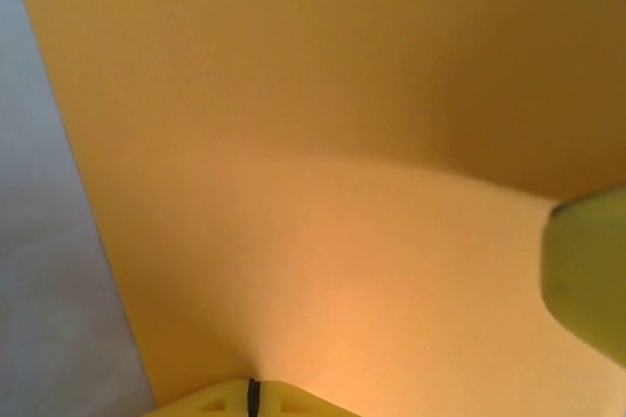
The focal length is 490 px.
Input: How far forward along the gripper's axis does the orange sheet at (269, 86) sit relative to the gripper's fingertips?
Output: ~1.3 cm
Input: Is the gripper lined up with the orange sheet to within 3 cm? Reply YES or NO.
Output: NO
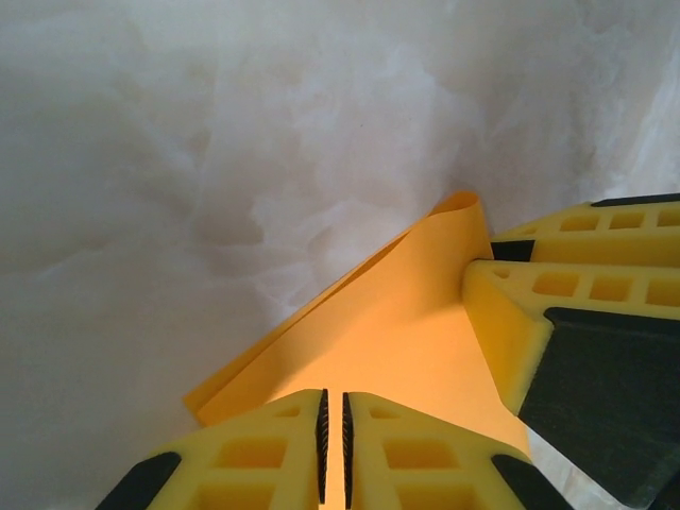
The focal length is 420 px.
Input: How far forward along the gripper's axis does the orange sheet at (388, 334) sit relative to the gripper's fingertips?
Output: ~2.9 cm
